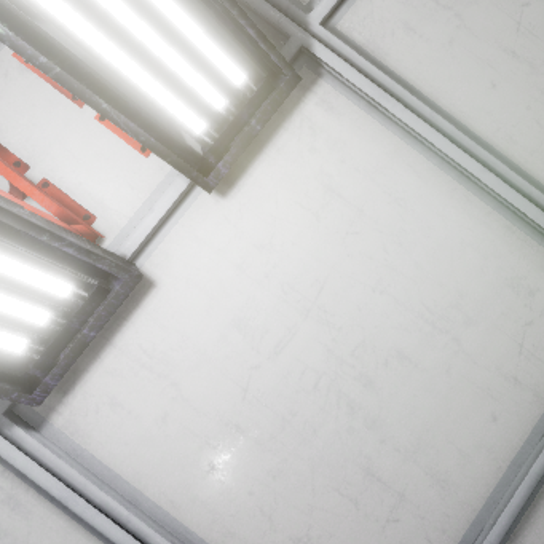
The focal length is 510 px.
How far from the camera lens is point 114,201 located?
2.21m

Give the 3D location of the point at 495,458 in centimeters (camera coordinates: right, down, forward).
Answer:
(94, 76, 216)

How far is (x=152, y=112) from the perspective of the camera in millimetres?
1801

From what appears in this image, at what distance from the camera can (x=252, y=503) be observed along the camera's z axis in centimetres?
224

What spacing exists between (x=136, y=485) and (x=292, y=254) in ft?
3.57

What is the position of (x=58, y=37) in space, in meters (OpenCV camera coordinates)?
(-0.64, -0.71, 1.55)

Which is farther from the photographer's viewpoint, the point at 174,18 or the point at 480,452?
the point at 480,452

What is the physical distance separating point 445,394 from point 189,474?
108 centimetres

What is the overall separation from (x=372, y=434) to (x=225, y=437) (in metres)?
0.60

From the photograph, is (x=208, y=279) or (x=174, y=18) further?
(x=208, y=279)

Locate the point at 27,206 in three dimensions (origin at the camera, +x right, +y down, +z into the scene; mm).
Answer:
(-822, -242, 1865)

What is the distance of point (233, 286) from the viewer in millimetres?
2194

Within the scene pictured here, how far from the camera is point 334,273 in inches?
85.2

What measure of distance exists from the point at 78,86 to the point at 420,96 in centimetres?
135

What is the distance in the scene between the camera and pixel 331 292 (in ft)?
7.12

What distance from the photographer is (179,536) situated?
226 cm

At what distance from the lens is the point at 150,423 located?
224cm

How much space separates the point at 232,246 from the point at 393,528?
1.32m

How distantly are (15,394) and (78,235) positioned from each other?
0.60 m

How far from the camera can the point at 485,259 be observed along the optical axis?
2.12 meters
